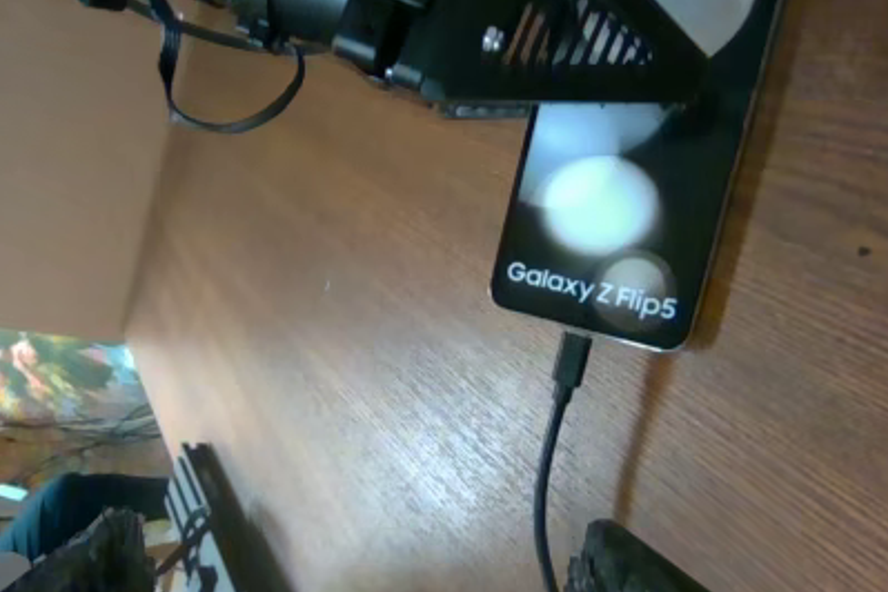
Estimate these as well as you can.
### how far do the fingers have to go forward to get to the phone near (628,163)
18.8 centimeters.

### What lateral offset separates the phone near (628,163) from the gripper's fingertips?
9.4 centimeters to the right to line up with the phone near (628,163).

